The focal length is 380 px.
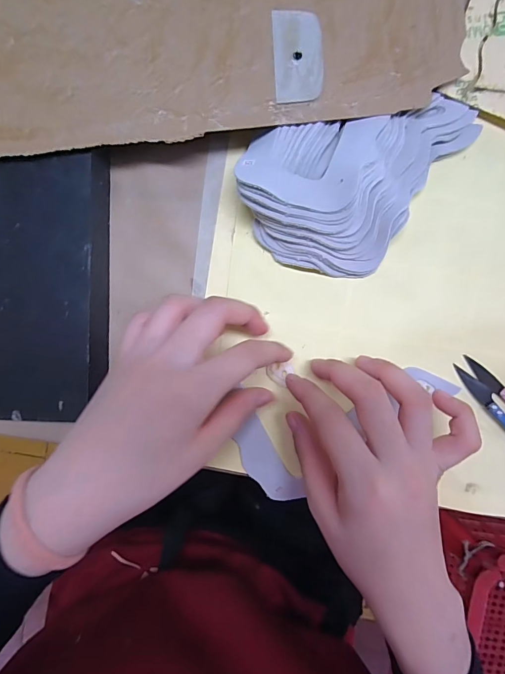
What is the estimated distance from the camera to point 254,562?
1.160ft

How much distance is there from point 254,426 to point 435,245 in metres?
0.171

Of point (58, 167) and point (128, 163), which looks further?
point (128, 163)

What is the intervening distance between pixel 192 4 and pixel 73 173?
4.76 inches

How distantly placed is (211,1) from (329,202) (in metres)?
0.137

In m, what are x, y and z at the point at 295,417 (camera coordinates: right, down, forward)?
(0.027, 0.051, 0.241)

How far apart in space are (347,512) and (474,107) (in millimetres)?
257

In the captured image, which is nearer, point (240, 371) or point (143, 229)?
point (240, 371)

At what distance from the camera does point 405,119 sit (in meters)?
0.236

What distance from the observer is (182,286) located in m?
0.256

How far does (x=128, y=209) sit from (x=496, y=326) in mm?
259

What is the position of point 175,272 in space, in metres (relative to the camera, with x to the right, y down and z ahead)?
(-0.052, -0.043, 0.256)

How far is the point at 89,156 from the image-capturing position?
0.227 m

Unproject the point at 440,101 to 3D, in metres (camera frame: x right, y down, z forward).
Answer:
(0.118, -0.148, 0.236)

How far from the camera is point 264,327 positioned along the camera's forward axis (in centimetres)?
24.3

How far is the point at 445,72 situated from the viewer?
0.227 metres

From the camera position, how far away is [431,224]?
251 millimetres

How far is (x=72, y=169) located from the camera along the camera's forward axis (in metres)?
0.225

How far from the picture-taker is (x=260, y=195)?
22.1 centimetres

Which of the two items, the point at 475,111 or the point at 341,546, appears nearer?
the point at 341,546

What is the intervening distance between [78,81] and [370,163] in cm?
17.6
